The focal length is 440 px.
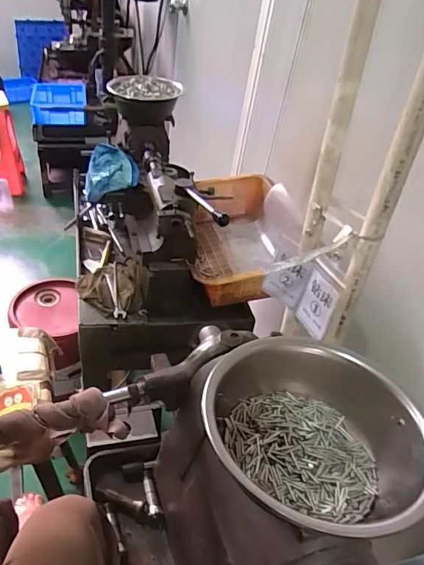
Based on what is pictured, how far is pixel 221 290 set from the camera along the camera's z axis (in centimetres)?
94.0

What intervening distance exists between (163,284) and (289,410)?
59.9cm

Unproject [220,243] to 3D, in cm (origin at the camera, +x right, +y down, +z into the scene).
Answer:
(0.8, -8.8, 116.2)

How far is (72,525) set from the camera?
1.417 feet

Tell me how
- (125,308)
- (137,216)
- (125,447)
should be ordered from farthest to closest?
(137,216) > (125,308) > (125,447)

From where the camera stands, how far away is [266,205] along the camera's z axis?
123.7 centimetres

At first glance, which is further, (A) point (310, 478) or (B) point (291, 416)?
(B) point (291, 416)

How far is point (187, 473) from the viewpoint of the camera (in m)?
0.501

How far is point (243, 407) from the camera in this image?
0.419 meters

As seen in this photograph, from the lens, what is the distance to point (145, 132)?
3.745 feet

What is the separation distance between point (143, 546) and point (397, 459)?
1.230 feet

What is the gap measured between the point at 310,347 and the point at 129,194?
0.666 meters

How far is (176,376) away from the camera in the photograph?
0.500 m

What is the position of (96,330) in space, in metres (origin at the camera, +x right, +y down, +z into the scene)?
(-0.241, 0.104, 0.863)

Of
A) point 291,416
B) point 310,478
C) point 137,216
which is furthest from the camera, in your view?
point 137,216

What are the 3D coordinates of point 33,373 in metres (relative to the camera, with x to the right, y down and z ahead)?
(-0.335, 0.173, 0.755)

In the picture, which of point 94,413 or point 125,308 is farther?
point 125,308

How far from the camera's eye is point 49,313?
139.0 cm

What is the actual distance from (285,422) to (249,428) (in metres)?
0.035

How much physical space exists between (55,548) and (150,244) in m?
0.619

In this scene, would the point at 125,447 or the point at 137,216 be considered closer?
the point at 125,447

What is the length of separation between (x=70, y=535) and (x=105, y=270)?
638 millimetres

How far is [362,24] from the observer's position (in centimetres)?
53.2
